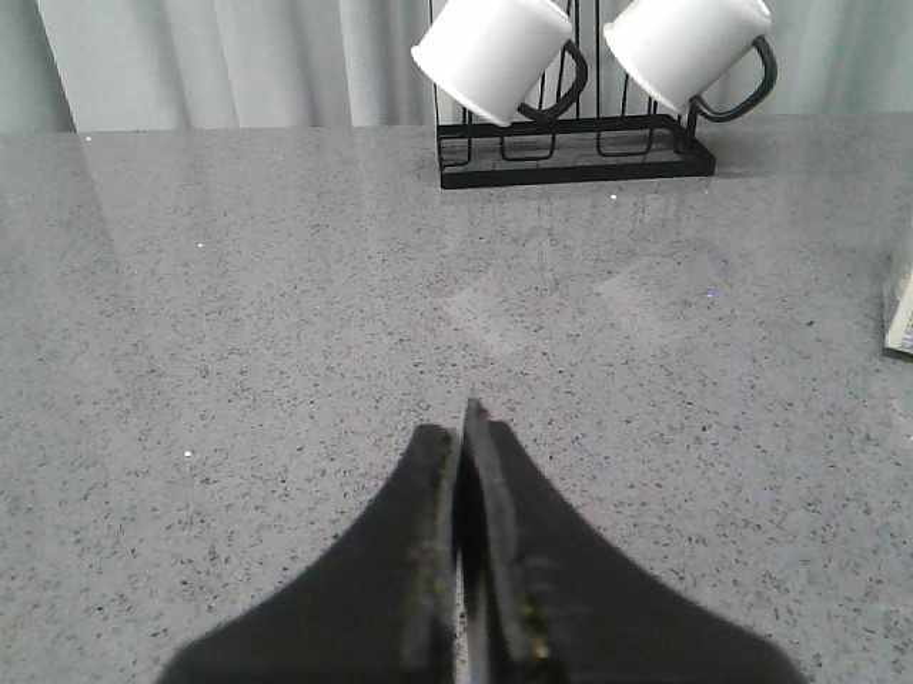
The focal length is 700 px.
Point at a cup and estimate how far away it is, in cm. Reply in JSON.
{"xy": [487, 50], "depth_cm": 48.8}
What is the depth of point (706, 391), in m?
0.339
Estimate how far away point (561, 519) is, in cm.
8.5
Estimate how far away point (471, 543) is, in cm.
10.2
